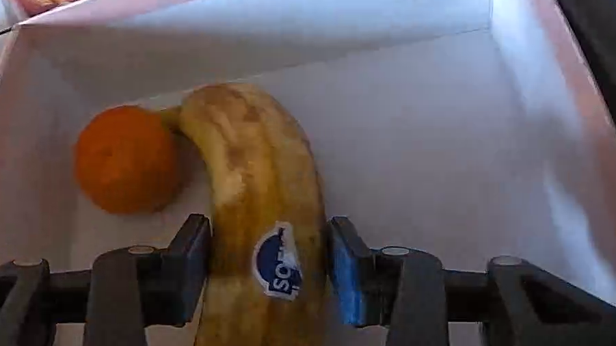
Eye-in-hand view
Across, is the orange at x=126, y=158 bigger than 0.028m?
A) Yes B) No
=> A)
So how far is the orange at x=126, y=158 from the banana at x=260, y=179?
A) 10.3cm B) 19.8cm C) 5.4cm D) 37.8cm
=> C)
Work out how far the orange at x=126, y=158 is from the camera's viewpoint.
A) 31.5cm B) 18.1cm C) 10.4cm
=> B)
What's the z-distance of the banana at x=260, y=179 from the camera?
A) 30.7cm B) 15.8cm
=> B)
